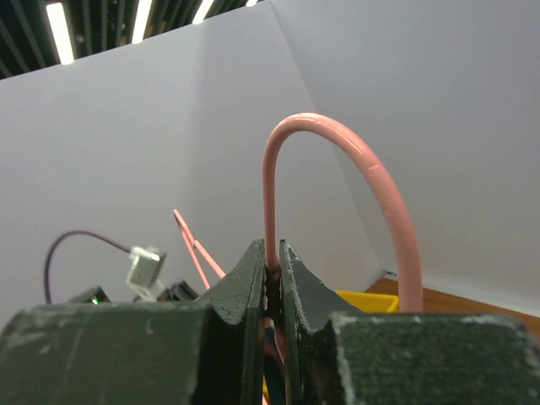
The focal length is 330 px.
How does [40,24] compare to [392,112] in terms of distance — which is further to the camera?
[40,24]

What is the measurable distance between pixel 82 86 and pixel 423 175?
0.821m

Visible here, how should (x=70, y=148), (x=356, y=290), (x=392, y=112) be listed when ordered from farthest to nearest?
(x=356, y=290)
(x=392, y=112)
(x=70, y=148)

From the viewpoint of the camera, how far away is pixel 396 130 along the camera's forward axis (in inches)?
31.89

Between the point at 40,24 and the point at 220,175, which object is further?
the point at 40,24

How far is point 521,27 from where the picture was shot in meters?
0.520

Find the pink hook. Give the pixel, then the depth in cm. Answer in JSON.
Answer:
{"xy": [358, 152], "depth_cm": 8.1}

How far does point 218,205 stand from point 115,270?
0.947ft

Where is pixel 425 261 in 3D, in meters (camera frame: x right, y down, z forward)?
(0.429, 0.154, 0.951)

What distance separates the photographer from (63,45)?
2.793 m

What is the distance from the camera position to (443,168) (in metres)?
0.757

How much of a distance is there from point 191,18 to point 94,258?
3.580 m

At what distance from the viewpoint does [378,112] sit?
0.826 metres

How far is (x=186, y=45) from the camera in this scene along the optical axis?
2.732 ft

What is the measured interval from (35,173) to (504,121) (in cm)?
93.9

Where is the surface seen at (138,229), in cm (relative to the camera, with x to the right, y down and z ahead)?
(-32.8, 5.1, 78.6)

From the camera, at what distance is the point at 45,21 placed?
247.8 centimetres

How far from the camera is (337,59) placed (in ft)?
2.767
